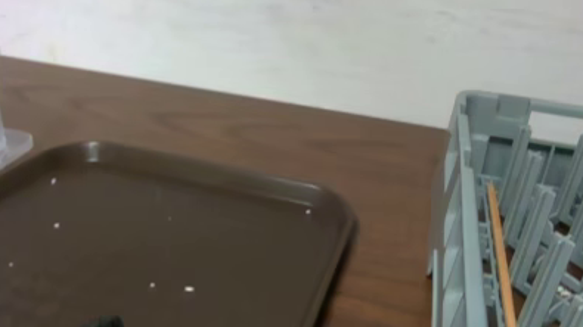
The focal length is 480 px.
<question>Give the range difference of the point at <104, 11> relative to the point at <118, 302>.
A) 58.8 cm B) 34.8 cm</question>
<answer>B</answer>
